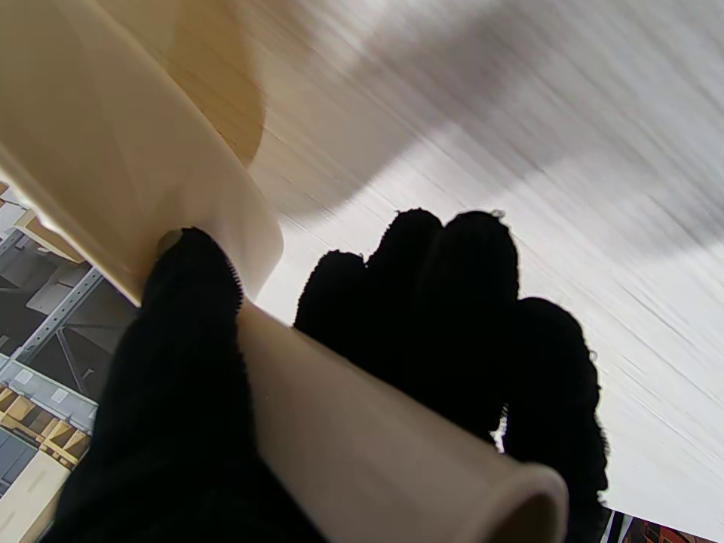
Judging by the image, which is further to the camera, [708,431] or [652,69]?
[708,431]

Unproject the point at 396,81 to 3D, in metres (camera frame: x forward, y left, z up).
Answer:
(0.141, -0.012, 0.064)

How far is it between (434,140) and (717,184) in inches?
3.45

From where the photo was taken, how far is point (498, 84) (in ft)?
0.40

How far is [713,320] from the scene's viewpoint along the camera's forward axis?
6.06 inches

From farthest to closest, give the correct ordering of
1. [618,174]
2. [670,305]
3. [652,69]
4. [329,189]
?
[329,189] > [670,305] > [618,174] > [652,69]

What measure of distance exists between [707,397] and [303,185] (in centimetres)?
24.1

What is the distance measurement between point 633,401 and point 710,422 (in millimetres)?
38

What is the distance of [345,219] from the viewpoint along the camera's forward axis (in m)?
0.25

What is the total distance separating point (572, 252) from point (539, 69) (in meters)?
0.08

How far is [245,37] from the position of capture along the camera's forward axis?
16.2cm

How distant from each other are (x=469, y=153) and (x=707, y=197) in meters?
0.07

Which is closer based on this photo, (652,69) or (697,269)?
(652,69)

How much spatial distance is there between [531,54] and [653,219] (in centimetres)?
6.8

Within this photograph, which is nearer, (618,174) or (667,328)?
(618,174)

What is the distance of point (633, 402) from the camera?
0.809 ft

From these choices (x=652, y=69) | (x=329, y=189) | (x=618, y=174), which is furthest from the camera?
(x=329, y=189)

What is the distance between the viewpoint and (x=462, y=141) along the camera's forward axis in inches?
5.78

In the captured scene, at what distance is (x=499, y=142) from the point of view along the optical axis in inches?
5.46

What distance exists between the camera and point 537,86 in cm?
11.5

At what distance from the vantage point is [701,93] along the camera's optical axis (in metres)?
0.09

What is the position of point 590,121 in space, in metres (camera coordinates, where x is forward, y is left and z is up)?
(0.115, -0.065, 0.042)

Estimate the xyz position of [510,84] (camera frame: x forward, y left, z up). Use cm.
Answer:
(11.9, -4.3, 5.4)
